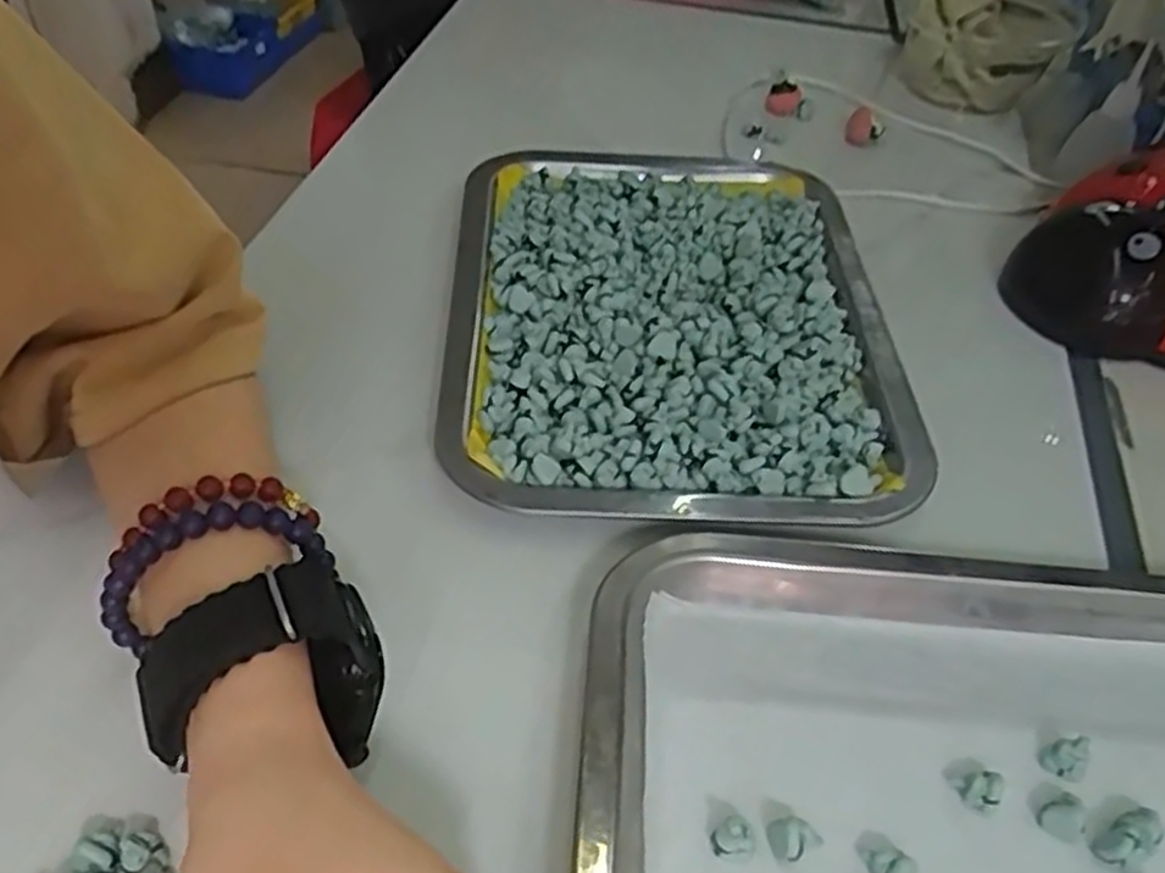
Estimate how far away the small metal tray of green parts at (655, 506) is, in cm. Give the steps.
Edge pixels: (435, 450), (936, 453)
True span ~ 22.7 cm
Span in the image = sqrt((936 - 435)**2 + (453 - 450)**2) = 501 px
Focal length ~ 900 px
Distance from the camera = focal length * true span / span in the image = 900 * 22.7 / 501 = 40.8 cm
